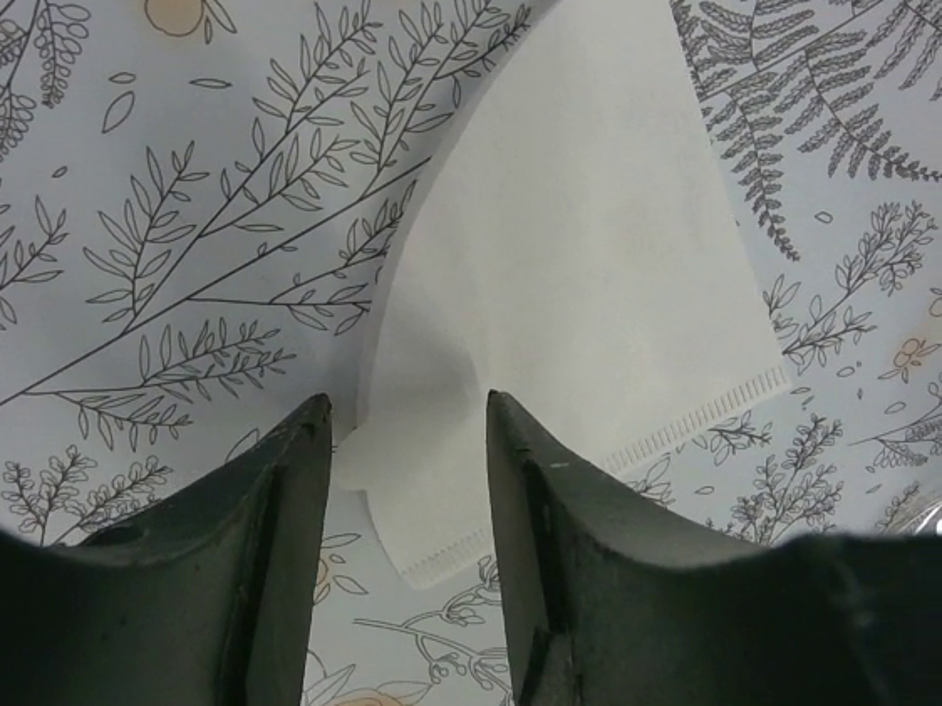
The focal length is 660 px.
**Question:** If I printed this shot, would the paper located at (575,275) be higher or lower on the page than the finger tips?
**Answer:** higher

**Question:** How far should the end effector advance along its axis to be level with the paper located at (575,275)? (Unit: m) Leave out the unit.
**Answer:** 0.026

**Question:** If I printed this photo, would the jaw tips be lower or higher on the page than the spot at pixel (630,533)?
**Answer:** higher

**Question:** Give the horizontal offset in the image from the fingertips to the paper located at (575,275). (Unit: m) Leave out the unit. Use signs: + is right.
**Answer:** 0.039

